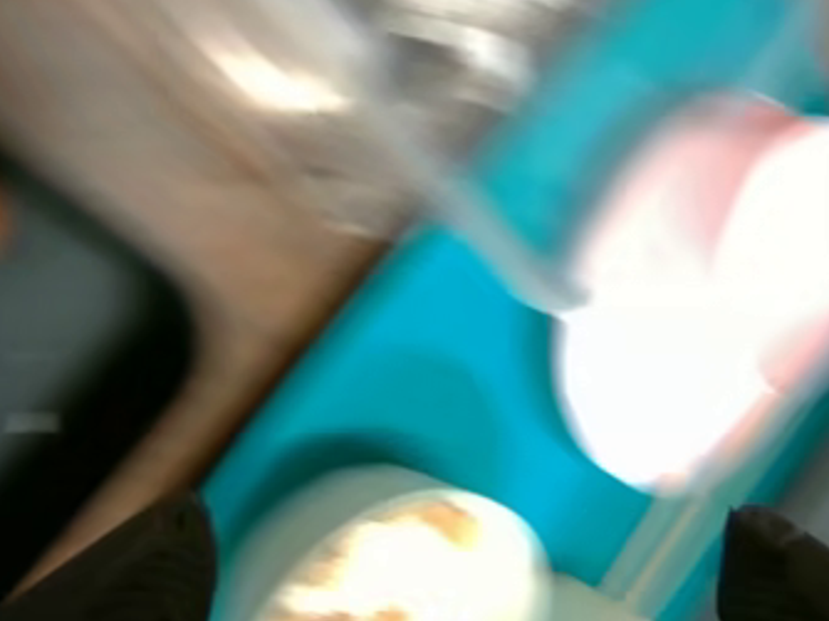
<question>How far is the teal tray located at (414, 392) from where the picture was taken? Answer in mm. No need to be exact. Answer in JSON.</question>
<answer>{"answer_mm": 306}</answer>
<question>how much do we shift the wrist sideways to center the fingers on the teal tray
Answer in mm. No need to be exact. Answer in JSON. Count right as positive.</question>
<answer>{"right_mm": -20}</answer>
